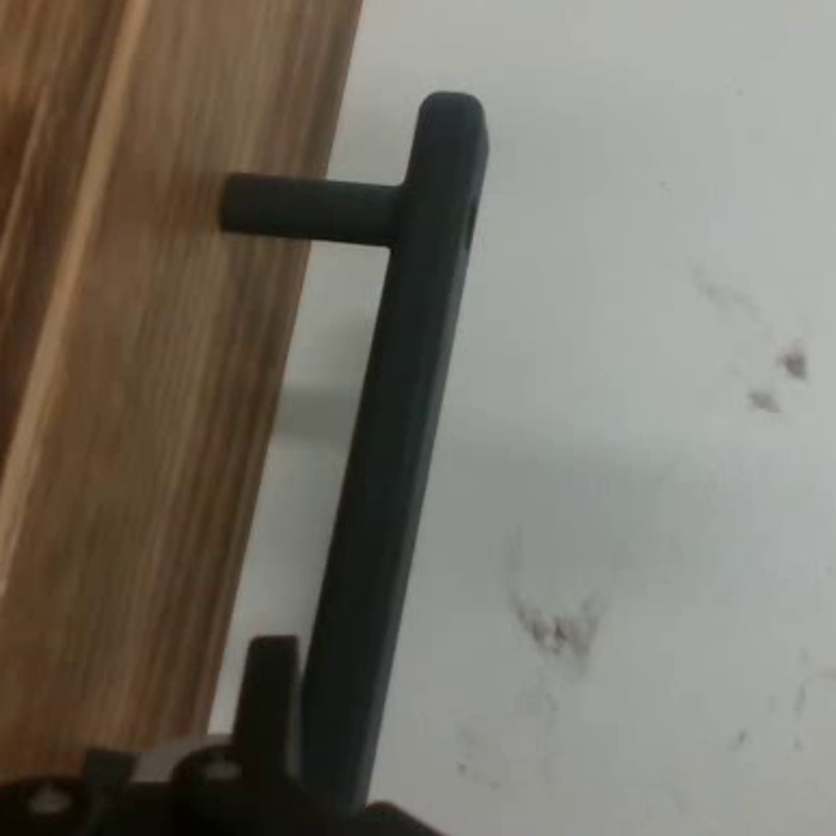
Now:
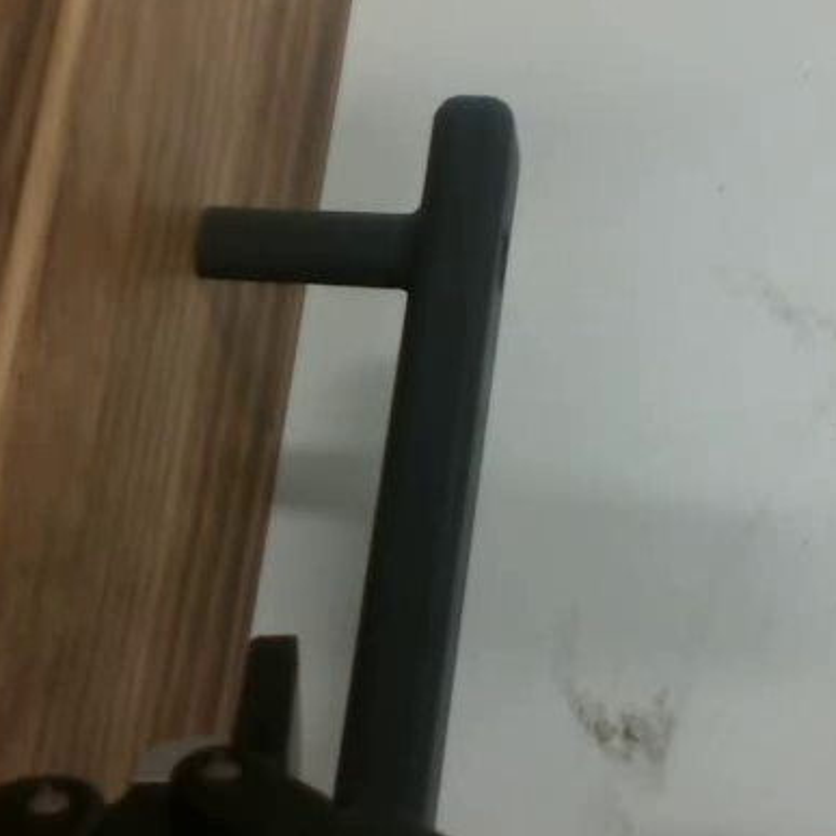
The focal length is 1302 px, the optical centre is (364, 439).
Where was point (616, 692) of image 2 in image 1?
[551, 598]
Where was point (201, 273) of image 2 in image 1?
[224, 228]
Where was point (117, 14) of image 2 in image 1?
[170, 11]
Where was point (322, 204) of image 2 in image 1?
[327, 175]
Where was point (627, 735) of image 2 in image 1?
[558, 634]
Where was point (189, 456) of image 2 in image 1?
[205, 379]
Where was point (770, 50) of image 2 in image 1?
[711, 71]
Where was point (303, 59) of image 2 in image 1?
[315, 58]
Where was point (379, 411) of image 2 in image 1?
[365, 360]
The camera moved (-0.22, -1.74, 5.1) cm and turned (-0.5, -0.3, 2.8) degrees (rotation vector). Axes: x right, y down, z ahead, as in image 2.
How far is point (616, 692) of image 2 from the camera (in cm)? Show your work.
Match in image 1: (551, 598)
Lens distortion: small
Without the rotation = (551, 598) rotated by (0.5, 0.3, -2.8) degrees = (565, 577)
Parallax in y = 577 - 692 = -115 px
Pixels from centre = 577 - 439 = 138 px
Depth = (focal length * move down - pixels from centre * move ahead) / parallax = (1302 * (-1.74) - 138 * 5.1) / (-115) = (-2265.48 - 703.8) / (-115) = -2969.28 / (-115) = 25.8 cm
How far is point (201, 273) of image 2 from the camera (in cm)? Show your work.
Match in image 1: (224, 228)
Lens distortion: small
Without the rotation = (224, 228) rotated by (0.5, 0.3, -2.8) degrees = (220, 223)
Parallax in y = 223 - 273 = -50 px
Pixels from centre = 223 - 439 = -216 px
Depth = (focal length * move down - pixels from centre * move ahead) / parallax = (1302 * (-1.74) - (-216) * 5.1) / (-50) = (-2265.48 - (-1101.6)) / (-50) = -1163.88 / (-50) = 23.3 cm
